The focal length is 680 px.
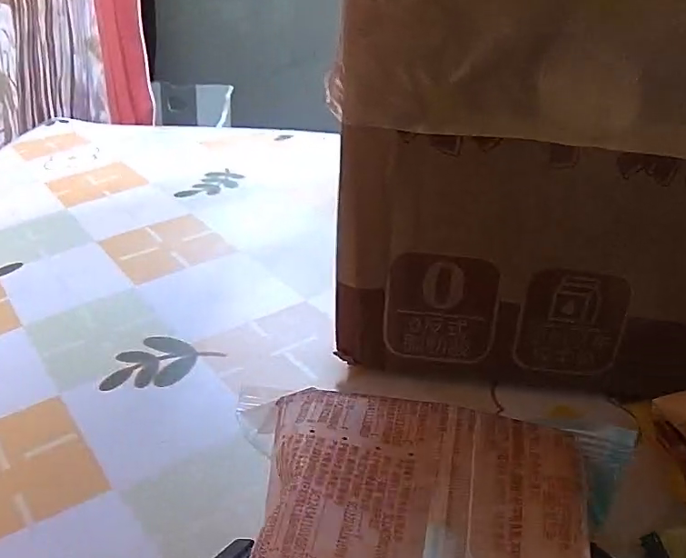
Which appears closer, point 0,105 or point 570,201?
point 570,201

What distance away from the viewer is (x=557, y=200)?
197 millimetres

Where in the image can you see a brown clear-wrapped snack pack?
(417, 552)

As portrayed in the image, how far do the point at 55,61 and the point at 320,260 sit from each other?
43.1 centimetres

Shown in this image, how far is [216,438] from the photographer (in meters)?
0.220

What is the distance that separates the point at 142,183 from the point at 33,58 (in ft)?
0.889

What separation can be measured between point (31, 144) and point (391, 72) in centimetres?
39.5

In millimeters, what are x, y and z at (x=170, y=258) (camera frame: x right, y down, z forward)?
(-83, -11, 323)

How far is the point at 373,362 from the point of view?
0.239 meters

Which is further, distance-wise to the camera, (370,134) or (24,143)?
(24,143)

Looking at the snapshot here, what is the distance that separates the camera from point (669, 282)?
8.07 inches

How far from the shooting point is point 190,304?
11.33 inches

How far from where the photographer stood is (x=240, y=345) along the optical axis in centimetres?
26.3

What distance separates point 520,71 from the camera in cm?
17.8

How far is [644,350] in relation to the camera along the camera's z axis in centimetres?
22.0

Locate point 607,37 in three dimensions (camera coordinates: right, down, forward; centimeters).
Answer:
(6.9, -6.8, 16.9)
